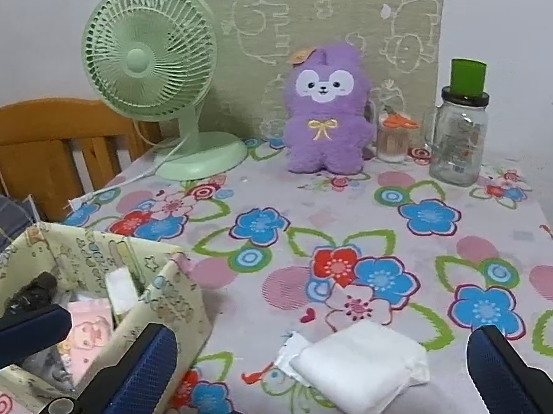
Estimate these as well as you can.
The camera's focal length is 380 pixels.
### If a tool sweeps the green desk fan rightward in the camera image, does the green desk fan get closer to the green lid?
Yes

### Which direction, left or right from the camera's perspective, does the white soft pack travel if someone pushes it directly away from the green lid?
Left

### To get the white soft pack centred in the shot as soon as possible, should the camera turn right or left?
Right

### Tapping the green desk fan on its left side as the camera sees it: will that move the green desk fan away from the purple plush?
No

